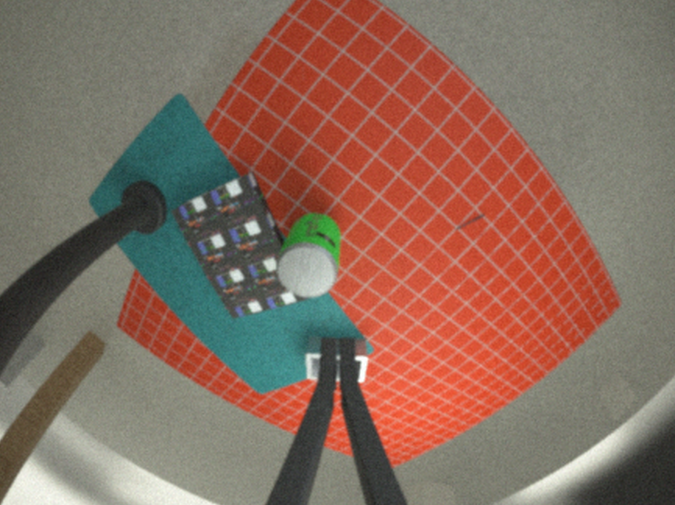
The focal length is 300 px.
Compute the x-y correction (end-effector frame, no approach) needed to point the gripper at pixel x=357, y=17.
2.4 centimetres right, 22.4 centimetres up
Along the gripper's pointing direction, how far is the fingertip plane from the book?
28.4 centimetres
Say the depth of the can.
34.1 centimetres
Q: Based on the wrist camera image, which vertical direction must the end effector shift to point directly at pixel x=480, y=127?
up
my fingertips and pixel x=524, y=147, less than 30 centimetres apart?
no
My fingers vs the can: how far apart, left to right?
3.1 centimetres left
